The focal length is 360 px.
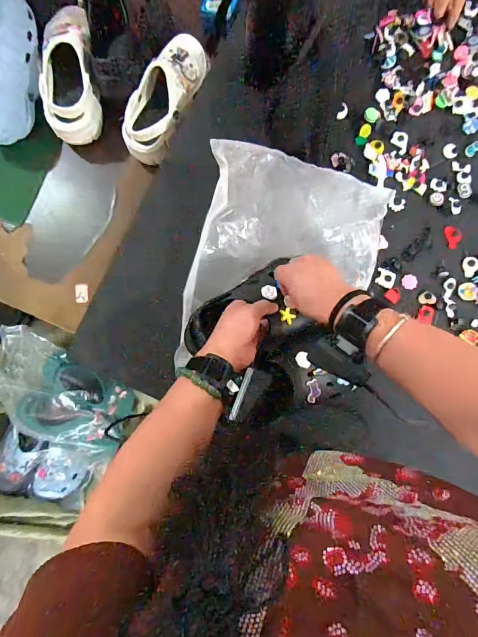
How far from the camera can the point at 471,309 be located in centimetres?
59.0

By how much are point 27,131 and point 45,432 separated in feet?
2.24

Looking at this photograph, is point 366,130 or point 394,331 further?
point 366,130

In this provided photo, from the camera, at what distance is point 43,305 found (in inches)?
28.87

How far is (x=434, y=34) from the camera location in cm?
62.2

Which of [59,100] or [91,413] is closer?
[59,100]

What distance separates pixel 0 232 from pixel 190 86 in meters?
0.47

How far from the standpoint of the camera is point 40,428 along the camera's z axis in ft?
2.92

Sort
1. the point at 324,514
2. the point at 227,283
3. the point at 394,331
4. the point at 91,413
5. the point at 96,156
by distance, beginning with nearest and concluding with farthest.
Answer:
the point at 324,514
the point at 394,331
the point at 227,283
the point at 96,156
the point at 91,413

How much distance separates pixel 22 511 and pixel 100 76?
39.67 inches

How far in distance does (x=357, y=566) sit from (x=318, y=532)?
0.102ft

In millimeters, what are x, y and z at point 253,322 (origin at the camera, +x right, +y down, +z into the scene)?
(18, 6, 458)

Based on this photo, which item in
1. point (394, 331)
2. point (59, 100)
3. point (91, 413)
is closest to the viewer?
point (394, 331)

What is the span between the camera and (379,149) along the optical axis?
613 millimetres

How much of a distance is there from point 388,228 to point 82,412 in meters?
0.79

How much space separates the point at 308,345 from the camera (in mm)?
505

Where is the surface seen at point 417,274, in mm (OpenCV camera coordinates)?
(301, -74, 600)

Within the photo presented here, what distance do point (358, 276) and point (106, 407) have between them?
2.306 feet

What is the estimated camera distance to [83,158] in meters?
0.74

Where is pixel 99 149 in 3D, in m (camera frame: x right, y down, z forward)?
(-0.291, -0.354, 0.744)

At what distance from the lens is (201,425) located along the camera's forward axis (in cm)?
37.5

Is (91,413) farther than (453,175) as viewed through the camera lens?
Yes

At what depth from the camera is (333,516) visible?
0.24 m
